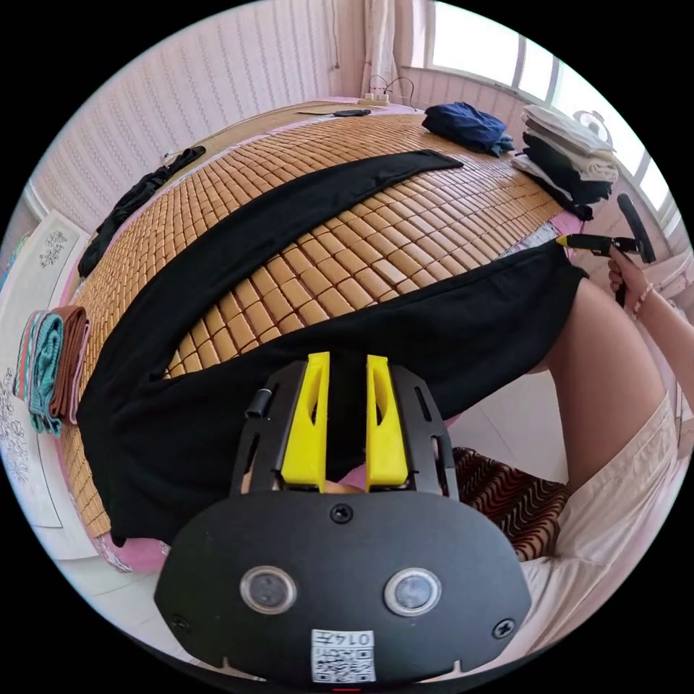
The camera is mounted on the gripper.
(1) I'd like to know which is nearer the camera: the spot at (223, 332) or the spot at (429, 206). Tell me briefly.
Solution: I'd say the spot at (223, 332).
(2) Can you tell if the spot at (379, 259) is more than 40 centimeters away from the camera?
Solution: no
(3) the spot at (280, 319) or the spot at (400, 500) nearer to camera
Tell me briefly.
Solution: That would be the spot at (400, 500).
